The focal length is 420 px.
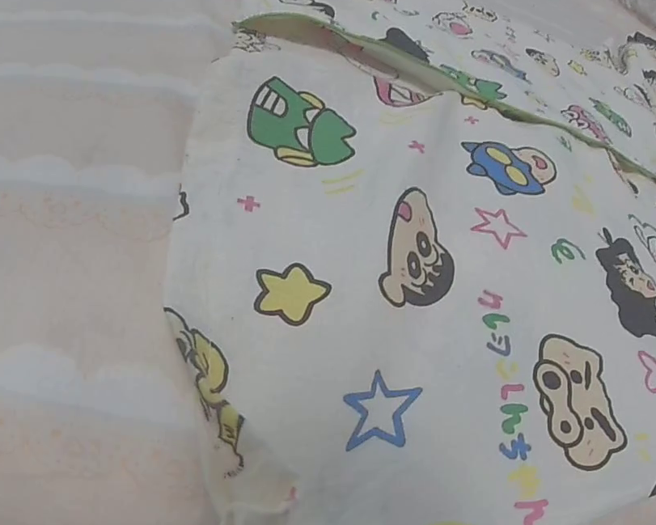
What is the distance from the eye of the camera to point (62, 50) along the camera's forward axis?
0.654 feet

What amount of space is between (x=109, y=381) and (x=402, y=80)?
0.23 m

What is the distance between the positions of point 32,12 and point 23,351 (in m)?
0.26

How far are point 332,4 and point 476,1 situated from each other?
28.1 cm

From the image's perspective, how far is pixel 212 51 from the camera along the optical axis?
8.89 inches

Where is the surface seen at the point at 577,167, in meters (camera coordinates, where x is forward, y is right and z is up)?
(0.253, 0.156, 0.062)

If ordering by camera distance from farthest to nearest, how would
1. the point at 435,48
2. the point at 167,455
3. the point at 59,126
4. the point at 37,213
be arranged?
the point at 435,48 → the point at 59,126 → the point at 37,213 → the point at 167,455

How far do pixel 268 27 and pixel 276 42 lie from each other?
0.055 ft

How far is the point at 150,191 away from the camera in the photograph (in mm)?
149

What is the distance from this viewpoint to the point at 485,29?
1.288ft

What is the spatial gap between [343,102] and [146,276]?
0.14m

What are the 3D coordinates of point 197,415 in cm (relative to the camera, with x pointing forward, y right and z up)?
(10.6, -3.5, -4.1)

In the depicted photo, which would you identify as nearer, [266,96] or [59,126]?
[59,126]

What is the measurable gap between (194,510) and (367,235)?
0.11m

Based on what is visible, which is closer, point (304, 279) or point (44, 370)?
point (44, 370)

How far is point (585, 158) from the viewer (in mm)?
267

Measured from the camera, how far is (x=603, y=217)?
9.00 inches

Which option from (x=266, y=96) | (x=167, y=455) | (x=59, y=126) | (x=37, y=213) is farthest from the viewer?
(x=266, y=96)

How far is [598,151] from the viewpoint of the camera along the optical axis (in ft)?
0.93

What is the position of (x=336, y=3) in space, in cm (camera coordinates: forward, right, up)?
(28.6, 1.2, 18.4)

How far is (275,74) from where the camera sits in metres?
0.22

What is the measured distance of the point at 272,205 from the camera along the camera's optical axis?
6.03 inches

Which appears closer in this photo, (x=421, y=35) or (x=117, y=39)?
(x=117, y=39)
